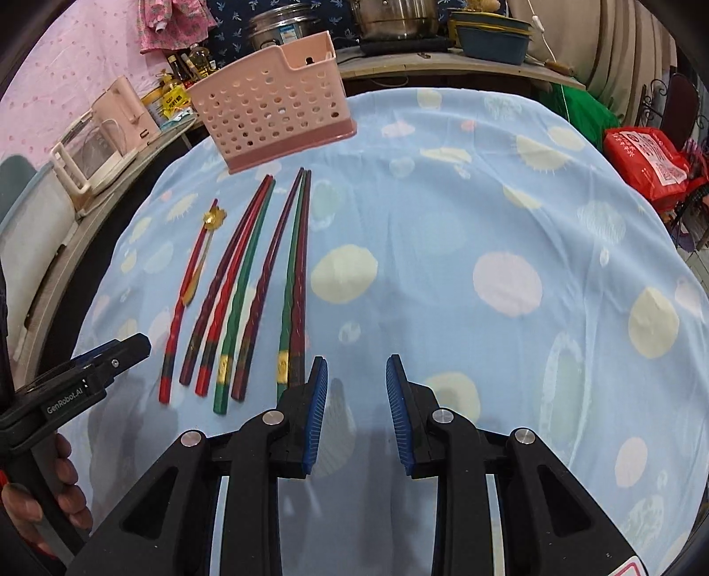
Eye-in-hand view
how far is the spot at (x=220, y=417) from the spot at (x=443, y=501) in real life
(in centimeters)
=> 14.7 cm.
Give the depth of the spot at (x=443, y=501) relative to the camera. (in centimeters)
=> 4.9 cm.
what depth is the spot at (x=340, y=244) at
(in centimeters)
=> 20.0 cm.
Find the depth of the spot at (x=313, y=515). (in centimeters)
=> 10.7 cm.
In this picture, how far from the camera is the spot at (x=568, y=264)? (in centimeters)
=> 14.0 cm.
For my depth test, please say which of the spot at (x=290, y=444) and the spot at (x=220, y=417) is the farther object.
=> The spot at (x=220, y=417).
